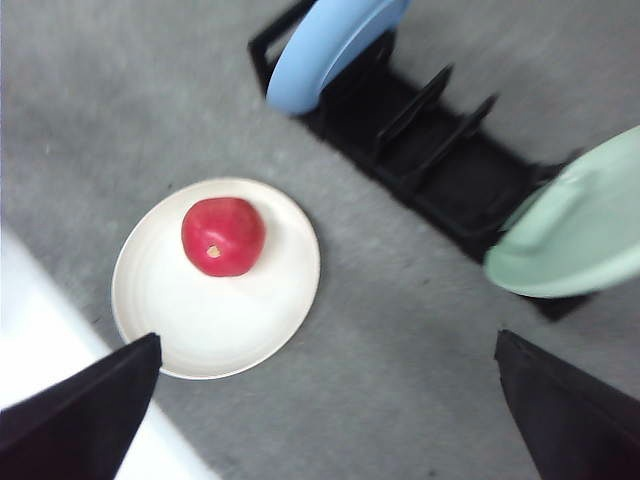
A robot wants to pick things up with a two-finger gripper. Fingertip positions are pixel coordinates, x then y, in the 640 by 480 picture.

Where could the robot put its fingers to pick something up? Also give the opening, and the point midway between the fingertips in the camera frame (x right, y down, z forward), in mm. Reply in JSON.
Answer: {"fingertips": [[184, 267], [264, 208]], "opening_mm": 90, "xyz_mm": [-96, -2, 421]}

